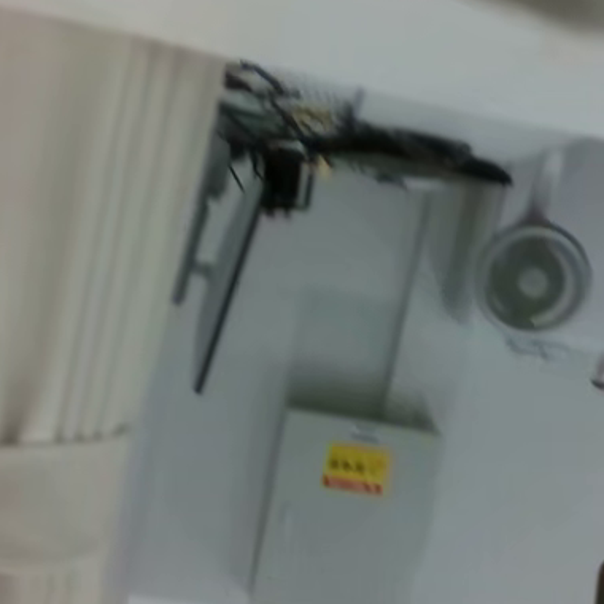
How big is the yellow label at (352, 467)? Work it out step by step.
Physical size ≈ 16.7 cm
Edges: (325, 464), (388, 473)
Size in the image = √((388 − 325)² + (473 − 464)²) = 64 px
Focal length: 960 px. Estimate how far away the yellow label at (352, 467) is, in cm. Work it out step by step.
Distance = focal length × physical size / size in the image = 960 × 16.7 / 64 = 250.5 cm
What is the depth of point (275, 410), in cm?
254.1
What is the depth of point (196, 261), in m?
1.690
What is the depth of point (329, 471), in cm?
253.0
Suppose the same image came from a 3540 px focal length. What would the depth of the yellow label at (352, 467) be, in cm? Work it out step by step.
Distance = focal length × physical size / size in the image = 3540 × 16.7 / 64 = 923.7 cm
